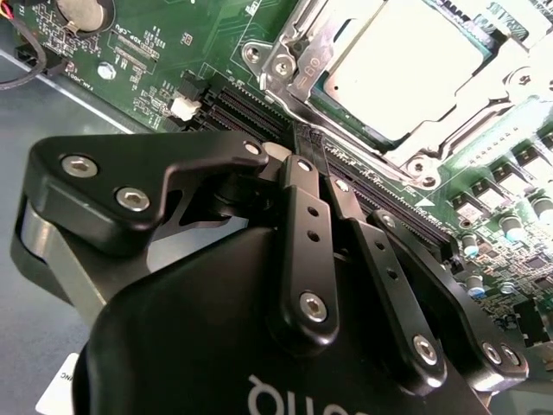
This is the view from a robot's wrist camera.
(1) Report the depth value at the green motherboard located at (165, 60). Tell me briefly.
Solution: Roughly 14.7 centimetres from the viewpoint.
(2) Tell me how far into the scene the cpu located at (405, 68) sits, measured from the camera. Tell me briefly.
Solution: About 12.1 centimetres.
(3) Which one is less deep in the scene, the spot at pixel (477, 71) or the spot at pixel (320, 105)? Tell me briefly.
Solution: The spot at pixel (477, 71) is in front.
(4) What's the distance between the cpu located at (405, 68) and the green motherboard located at (165, 60)? Tell me briefly.
Solution: roughly 9.8 centimetres
(5) Taking depth into account, what's the distance between the spot at pixel (223, 39) and the spot at pixel (243, 110)? Tell me briefly.
Solution: They're about 2.9 centimetres apart.
(6) Estimate the camera's range to the spot at pixel (412, 122). Tell me briefly.
Solution: 13.3 centimetres.
